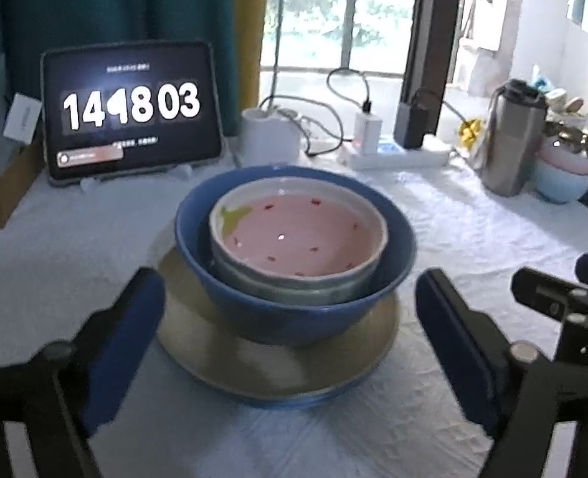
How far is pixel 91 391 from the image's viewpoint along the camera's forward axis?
0.238 ft

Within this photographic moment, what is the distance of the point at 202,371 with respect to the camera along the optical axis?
9.41 inches

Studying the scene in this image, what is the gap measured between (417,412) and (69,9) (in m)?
0.607

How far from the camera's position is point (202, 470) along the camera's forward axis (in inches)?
8.10

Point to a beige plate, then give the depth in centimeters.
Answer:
(277, 364), 25.6 centimeters

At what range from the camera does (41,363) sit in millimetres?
73

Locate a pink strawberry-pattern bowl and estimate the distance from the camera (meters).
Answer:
[299, 240], 0.297 meters

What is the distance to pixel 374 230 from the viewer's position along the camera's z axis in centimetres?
26.9

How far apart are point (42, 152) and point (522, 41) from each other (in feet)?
8.638

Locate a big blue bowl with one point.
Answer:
(289, 308)

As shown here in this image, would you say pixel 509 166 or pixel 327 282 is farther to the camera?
pixel 509 166

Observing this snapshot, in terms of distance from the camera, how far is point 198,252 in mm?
242

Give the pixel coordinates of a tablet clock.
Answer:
(131,112)

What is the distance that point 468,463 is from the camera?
218mm

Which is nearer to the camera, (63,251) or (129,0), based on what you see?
(63,251)

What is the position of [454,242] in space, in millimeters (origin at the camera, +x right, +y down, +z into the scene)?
(191, 9, 430)

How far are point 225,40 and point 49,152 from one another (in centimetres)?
28.7

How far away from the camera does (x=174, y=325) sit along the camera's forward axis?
10.48 inches

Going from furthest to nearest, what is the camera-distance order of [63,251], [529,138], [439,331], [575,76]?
[575,76], [529,138], [63,251], [439,331]

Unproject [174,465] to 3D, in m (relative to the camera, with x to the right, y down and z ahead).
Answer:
(-0.073, 0.148, 0.205)

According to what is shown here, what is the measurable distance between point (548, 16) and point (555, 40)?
7.78 inches
